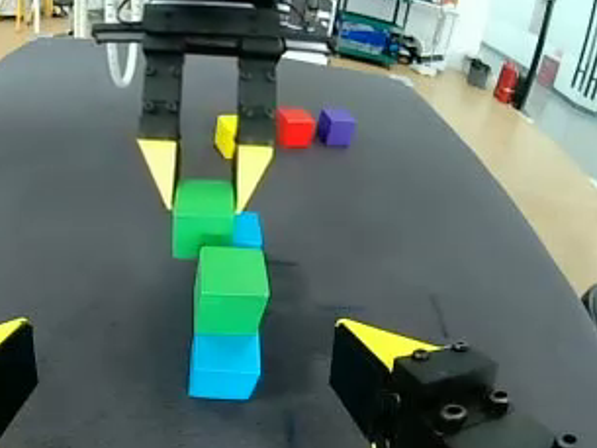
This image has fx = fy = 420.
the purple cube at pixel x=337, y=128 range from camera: 43.0 cm.
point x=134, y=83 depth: 46.6 cm.
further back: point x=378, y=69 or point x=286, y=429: Point x=378, y=69.
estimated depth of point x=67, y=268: 22.4 cm.
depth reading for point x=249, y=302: 17.5 cm.
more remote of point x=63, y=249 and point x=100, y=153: Point x=100, y=153.
